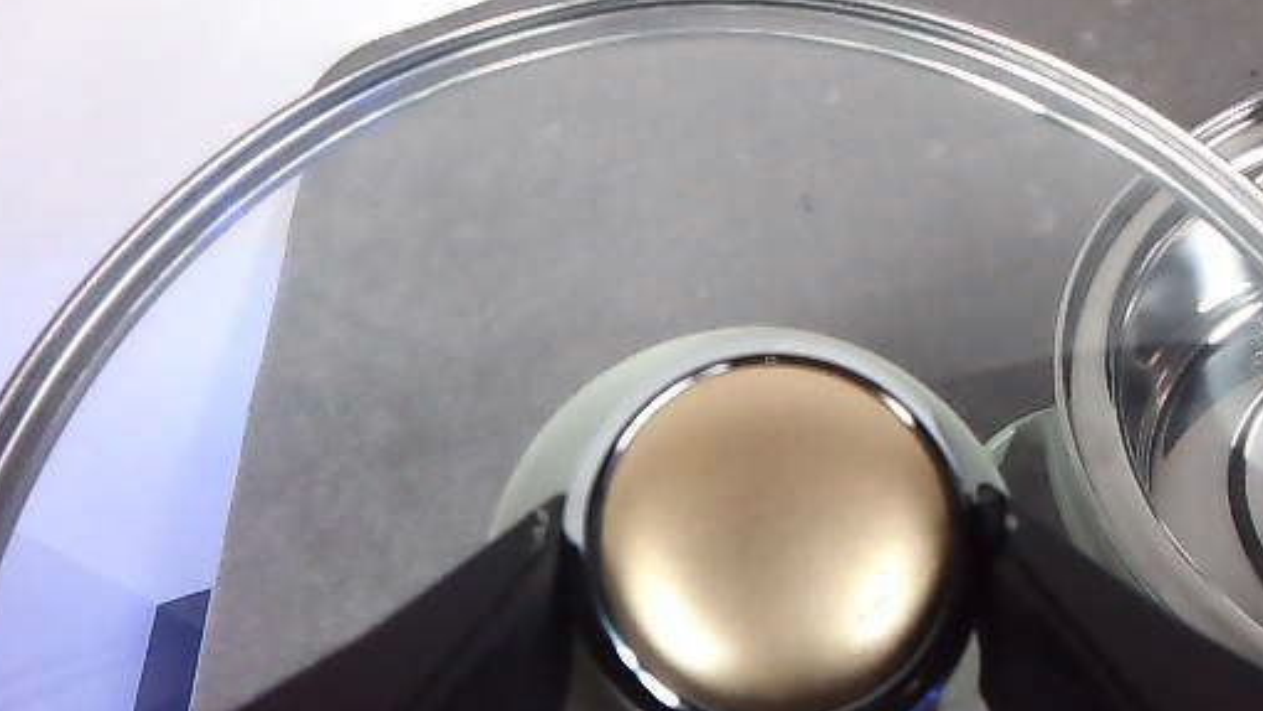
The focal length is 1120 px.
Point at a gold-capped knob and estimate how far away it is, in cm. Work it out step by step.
Position in the image: (773, 543)
Edges: (598, 541), (952, 541)
Span in pixels = 952 - 598 = 354 px
True span ≈ 3.6 cm
Distance from the camera = focal length · true span / span in pixels = 1120 · 3.6 / 354 = 11.4 cm
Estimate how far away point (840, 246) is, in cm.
60.1
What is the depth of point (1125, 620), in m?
0.10
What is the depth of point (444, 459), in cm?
60.1
